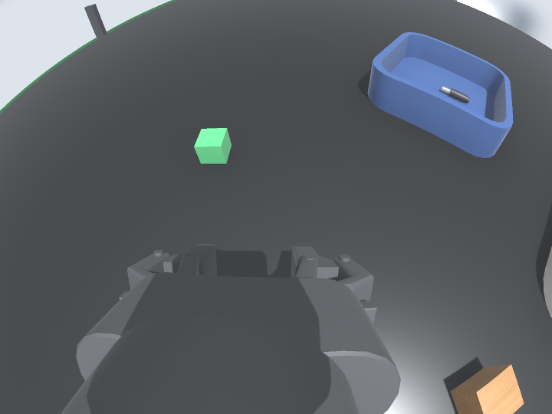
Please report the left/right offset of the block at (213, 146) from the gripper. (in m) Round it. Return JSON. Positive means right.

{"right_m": -0.03}

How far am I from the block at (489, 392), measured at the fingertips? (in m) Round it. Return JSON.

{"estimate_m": 0.14}

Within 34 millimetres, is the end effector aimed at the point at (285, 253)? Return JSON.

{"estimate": true}

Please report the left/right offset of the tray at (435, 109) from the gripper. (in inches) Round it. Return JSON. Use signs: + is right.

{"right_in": 6}

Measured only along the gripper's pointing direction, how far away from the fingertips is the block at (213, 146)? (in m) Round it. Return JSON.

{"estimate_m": 0.07}

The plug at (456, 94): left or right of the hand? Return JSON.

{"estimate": "right"}

